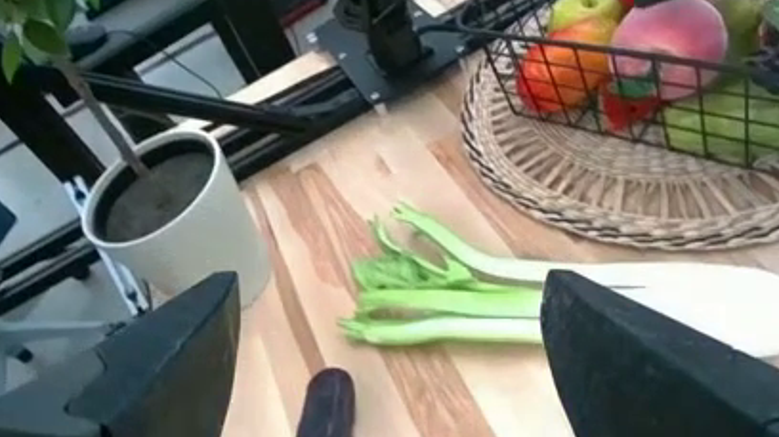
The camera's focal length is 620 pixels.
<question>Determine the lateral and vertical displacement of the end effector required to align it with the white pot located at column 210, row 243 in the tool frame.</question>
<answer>11.6 centimeters to the left; 16.6 centimeters down.</answer>
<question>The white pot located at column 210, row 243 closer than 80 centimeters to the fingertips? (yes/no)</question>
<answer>Yes.</answer>
